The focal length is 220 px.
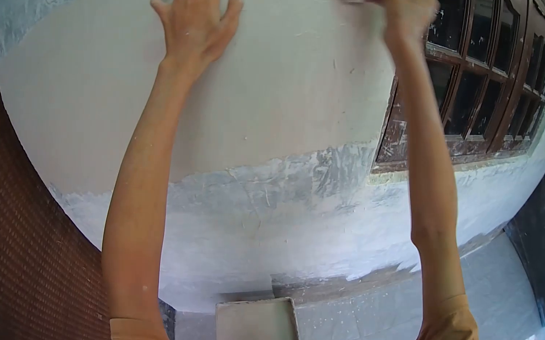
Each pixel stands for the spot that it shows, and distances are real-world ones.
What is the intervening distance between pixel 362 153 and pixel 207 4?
37.3cm

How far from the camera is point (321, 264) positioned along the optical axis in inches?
30.40

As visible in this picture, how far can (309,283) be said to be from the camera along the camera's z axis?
3.050ft

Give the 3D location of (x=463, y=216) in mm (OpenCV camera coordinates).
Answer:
(863, 228, 724)

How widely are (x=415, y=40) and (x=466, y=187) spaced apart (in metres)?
0.69

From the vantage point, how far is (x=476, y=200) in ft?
2.10

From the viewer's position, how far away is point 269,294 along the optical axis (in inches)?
38.41

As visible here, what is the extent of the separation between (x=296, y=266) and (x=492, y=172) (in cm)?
84.4

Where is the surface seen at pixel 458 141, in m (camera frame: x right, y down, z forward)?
(0.521, -0.071, 0.461)

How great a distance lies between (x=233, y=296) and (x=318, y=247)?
625 millimetres

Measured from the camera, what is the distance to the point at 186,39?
0.669ft

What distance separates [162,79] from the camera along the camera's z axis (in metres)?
0.20

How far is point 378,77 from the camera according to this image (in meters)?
0.31

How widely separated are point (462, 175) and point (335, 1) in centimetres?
62.7

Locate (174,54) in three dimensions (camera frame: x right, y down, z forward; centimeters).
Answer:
(-11.0, -12.6, 20.5)

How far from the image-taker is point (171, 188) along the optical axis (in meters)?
0.44

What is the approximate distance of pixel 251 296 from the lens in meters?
1.00
